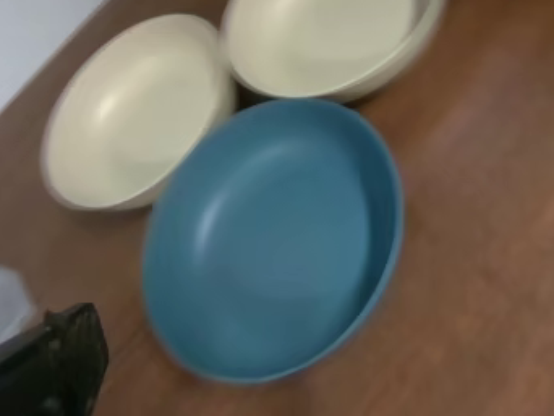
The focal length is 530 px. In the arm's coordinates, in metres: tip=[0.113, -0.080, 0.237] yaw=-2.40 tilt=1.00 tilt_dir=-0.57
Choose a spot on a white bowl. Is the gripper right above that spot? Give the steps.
White bowl: at (336, 5)
Going straight down, the gripper lands at: (521, 403)
Gap right in the picture ≈ -0.120 m
Gap up in the picture ≈ 0.337 m
Picture right, in the arm's axes = (cos(yaw), sin(yaw)) = (cos(-2.40), sin(-2.40)) = (-0.737, -0.675)
Picture up, in the arm's axes = (-sin(yaw), cos(yaw)) = (0.675, -0.737)
Move = gap right · picture right + gap up · picture up = -0.120 · (-0.737, -0.675) + 0.337 · (0.675, -0.737) = (0.316, -0.167) m
Target = tip + move = (0.113, -0.080) + (0.316, -0.167) = (0.429, -0.247) m
Length of the move = √(0.316² + (-0.167)²) = 0.357 m
Lined up (within 0.02 m)? 0.357 ≥ 0.02, so no
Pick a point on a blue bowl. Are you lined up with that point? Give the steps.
Blue bowl: at (274, 230)
Going straight down, the gripper lands at: (521, 403)
Gap right in the picture ≈ -0.167 m
Gap up in the picture ≈ 0.123 m
Picture right, in the arm's axes = (cos(yaw), sin(yaw)) = (cos(-2.40), sin(-2.40)) = (-0.737, -0.675)
Picture up, in the arm's axes = (-sin(yaw), cos(yaw)) = (0.675, -0.737)
Move = gap right · picture right + gap up · picture up = -0.167 · (-0.737, -0.675) + 0.123 · (0.675, -0.737) = (0.206, 0.022) m
Target = tip + move = (0.113, -0.080) + (0.206, 0.022) = (0.319, -0.058) m
Length of the move = √(0.206² + 0.022²) = 0.207 m
Lined up (within 0.02 m)? 0.207 ≥ 0.02, so no
